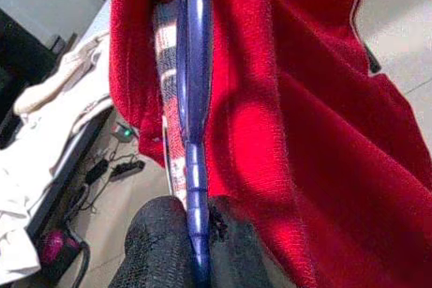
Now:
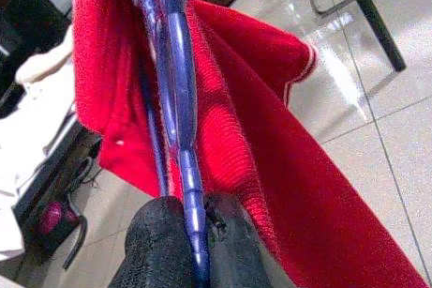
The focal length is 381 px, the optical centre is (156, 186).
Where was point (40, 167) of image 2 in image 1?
[48, 188]
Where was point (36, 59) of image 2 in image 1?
[31, 90]
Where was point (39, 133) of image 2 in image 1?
[43, 156]
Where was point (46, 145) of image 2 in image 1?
[52, 166]
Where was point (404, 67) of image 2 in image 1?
[379, 68]
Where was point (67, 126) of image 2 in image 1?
[71, 146]
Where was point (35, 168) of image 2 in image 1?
[43, 189]
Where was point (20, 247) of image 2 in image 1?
[35, 264]
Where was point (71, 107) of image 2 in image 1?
[73, 129]
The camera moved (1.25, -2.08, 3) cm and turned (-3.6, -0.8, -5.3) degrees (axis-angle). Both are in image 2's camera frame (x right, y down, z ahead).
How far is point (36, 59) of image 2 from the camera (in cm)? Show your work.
Match in image 1: (31, 90)
Lens distortion: small
Corrected for the turn = (31, 90) rotated by (3.6, 0.8, 5.3) degrees = (45, 53)
Shift in x = 45 − 36 = 9 px, too small to triangulate
Depth by eye ≈ 76.3 cm
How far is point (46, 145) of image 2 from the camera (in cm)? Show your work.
Match in image 1: (52, 166)
Lens distortion: small
Corrected for the turn = (52, 166) rotated by (3.6, 0.8, 5.3) degrees = (60, 133)
Shift in x = 60 − 46 = 14 px
Pixels from centre = 60 − 156 = -96 px
Depth = (focal length × move right − pixels from centre × move ahead) / shift = (381 × 1.25 − (-96) × 3) / 14 = (476.25 − (-288)) / 14 = 764.25 / 14 = 54.6 cm
